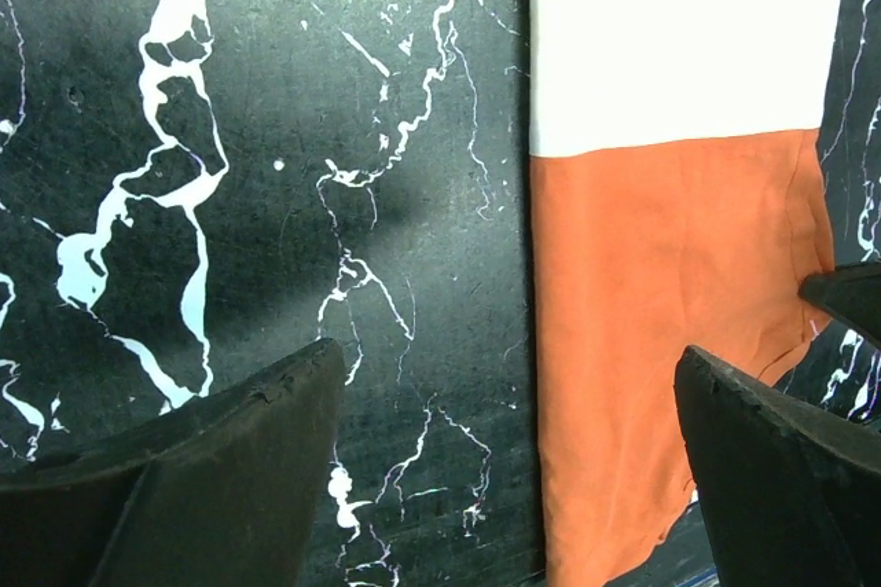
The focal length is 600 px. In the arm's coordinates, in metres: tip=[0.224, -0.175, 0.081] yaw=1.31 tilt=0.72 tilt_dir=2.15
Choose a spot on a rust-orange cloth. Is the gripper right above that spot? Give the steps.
Rust-orange cloth: at (683, 228)
Spot straight below the gripper: (411, 272)
Offset right in the picture ~ 0.116 m
Offset up in the picture ~ 0.002 m
Picture right, in the arm's axes = (cos(yaw), sin(yaw)) = (cos(1.31), sin(1.31)) = (0.258, 0.966)
Picture up, in the arm's axes = (-sin(yaw), cos(yaw)) = (-0.966, 0.258)
Move = offset right * picture right + offset up * picture up = 0.116 * (0.258, 0.966) + 0.002 * (-0.966, 0.258) = (0.028, 0.113) m
Target = tip + move = (0.224, -0.175) + (0.028, 0.113) = (0.252, -0.062) m
Distance to move = sqrt(0.028**2 + 0.113**2) = 0.116 m
Lined up (within 0.02 m)? 0.116 >= 0.02, so no
